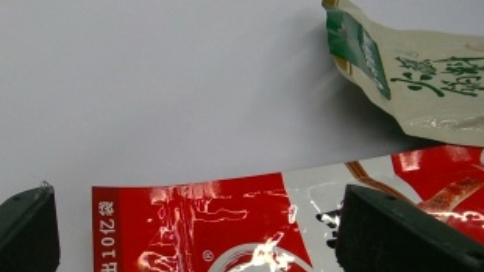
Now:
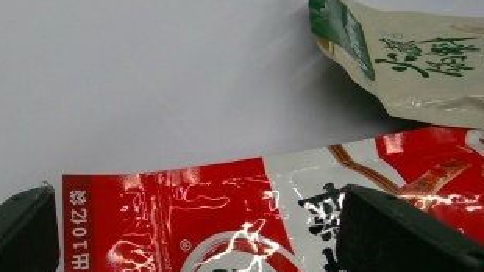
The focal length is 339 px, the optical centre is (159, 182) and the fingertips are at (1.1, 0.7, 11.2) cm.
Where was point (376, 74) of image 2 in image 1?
[391, 92]
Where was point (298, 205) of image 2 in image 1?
[316, 219]
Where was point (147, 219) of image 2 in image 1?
[171, 230]
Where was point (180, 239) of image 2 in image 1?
[202, 250]
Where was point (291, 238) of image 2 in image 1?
[309, 251]
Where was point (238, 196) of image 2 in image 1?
[257, 209]
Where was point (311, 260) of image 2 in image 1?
out of view
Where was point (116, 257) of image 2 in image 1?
[142, 265]
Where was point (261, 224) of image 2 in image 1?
[280, 237]
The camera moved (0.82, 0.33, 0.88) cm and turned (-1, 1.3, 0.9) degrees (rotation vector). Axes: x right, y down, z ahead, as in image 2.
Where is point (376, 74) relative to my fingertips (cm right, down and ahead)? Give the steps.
Same point in image 1: (391, 92)
Lens distortion: small
Corrected for the turn = (391, 92) rotated by (1, -1.3, -0.9) degrees = (379, 83)
Parallax in y = 83 - 74 = 9 px, too small to triangulate
Depth ≈ 19.3 cm
Right of the camera ≈ 12.5 cm
Down from the camera ≈ -6.2 cm
Offset = (right, down, depth) - fingertips = (12.5, -6.2, 19.3) - (1.1, 0.7, 11.2) = (11.4, -6.9, 8.1) cm
If I closed now, would that point be between the fingertips? no
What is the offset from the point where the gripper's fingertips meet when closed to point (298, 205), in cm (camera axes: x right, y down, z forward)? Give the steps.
Same point in image 1: (316, 219)
Lens distortion: small
Corrected for the turn = (316, 219) rotated by (1, -1.3, -0.9) degrees = (307, 210)
Parallax in x = 307 - 298 = 9 px, too small to triangulate
Depth ≈ 16.4 cm
Right of the camera = (x - centre x) × depth / focal length = (298 - 159) × 16.4 / 339 = 6.7 cm
Down from the camera = (y - centre y) × depth / focal length = (205 - 182) × 16.4 / 339 = 1.1 cm
Offset = (right, down, depth) - fingertips = (6.7, 1.1, 16.4) - (1.1, 0.7, 11.2) = (5.6, 0.4, 5.2) cm
If I closed now, would that point be between the fingertips? no
